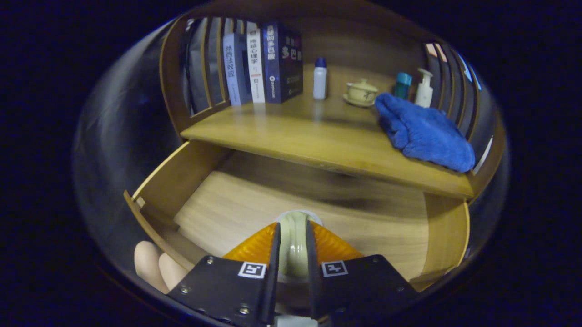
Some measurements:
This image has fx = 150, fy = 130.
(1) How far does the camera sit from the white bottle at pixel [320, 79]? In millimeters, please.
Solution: It's 295 mm away.
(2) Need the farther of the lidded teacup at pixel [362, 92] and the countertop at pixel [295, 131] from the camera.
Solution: The lidded teacup is the farther one.
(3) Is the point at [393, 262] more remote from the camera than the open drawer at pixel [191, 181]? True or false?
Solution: false
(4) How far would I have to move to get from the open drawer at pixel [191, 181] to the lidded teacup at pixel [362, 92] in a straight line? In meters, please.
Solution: The distance is about 0.432 m.
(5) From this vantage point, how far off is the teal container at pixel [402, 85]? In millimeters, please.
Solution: It's 228 mm away.
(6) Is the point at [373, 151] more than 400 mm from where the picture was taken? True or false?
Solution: false
